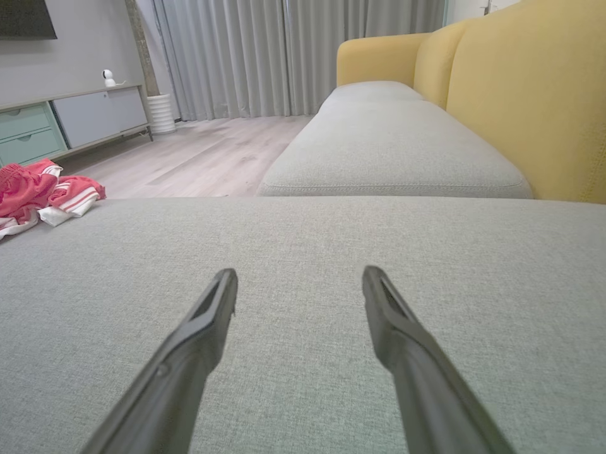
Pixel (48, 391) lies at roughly 19.6 centimetres from the camera.
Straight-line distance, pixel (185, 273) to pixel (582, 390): 30.7 centimetres.
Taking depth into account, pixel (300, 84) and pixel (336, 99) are 210.4 centimetres apart.
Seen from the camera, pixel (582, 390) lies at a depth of 17.2 centimetres.
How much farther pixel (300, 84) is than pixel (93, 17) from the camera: 93.0 centimetres.
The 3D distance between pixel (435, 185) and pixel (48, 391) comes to 60.8 centimetres.
